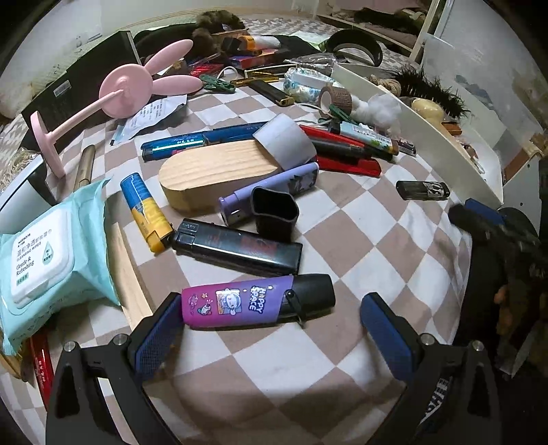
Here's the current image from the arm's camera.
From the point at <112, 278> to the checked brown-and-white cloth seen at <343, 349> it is 14.3 centimetres.
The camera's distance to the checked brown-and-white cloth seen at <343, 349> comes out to 10.2 centimetres.
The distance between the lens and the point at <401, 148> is 20.6 centimetres.
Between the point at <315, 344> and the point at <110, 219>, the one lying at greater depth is the point at <110, 219>.
